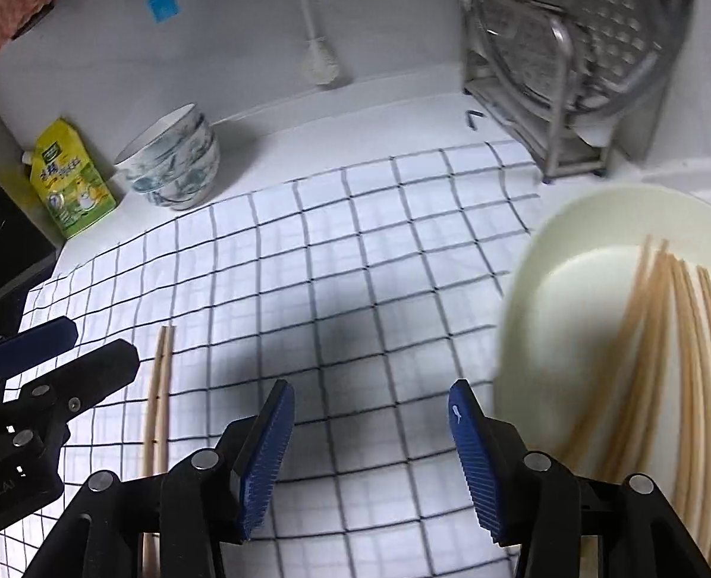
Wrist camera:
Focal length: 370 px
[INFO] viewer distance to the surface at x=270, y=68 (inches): 15.4
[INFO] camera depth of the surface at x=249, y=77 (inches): 15.6
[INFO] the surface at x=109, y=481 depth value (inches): 2.4
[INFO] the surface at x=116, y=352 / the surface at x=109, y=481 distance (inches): 2.6
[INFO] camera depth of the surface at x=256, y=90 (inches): 16.3
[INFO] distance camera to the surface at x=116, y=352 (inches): 4.5
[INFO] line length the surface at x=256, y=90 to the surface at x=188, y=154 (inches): 5.8
